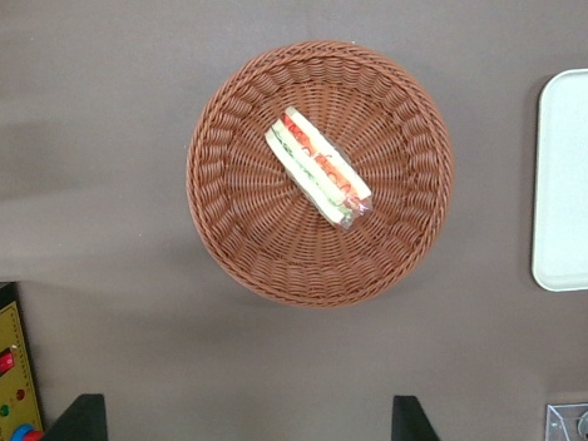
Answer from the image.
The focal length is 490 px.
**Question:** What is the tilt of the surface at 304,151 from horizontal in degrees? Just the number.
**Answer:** 42

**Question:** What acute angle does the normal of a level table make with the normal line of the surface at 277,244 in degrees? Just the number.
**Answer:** 2

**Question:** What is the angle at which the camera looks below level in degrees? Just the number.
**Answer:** 79

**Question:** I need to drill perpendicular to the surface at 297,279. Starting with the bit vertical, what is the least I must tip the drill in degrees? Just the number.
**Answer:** 54

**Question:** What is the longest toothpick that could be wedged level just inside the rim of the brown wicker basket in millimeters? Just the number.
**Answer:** 275

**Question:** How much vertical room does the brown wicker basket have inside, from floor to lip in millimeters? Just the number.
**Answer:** 47

